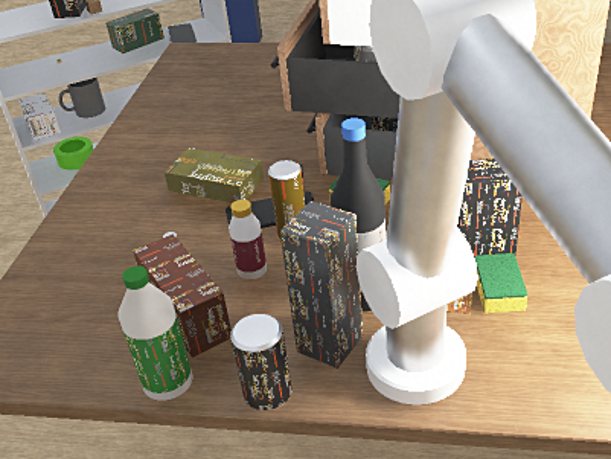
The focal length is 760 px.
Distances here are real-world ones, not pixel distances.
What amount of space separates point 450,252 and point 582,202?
0.335 meters

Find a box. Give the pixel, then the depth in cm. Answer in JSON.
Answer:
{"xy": [323, 282], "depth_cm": 96.5}

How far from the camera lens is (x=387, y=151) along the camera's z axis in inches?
53.79

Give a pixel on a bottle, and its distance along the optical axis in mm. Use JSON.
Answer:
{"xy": [247, 241], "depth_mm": 1180}

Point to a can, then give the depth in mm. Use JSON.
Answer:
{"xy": [285, 191], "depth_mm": 1226}

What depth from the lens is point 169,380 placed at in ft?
3.356

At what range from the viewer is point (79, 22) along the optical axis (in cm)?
207.6

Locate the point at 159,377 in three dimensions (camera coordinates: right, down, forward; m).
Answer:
(-0.193, 0.196, 1.015)

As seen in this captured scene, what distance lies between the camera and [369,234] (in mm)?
1055

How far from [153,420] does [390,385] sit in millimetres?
328

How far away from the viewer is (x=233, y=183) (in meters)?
1.374

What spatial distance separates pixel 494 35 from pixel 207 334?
0.633 m

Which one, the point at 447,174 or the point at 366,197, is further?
the point at 366,197

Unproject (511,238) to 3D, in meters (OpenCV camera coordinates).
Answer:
(0.317, 0.014, 1.153)

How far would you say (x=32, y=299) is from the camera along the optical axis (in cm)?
123.6

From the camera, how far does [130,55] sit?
224.5cm

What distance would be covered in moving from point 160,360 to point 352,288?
26.9 centimetres

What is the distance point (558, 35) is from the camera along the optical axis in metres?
1.140
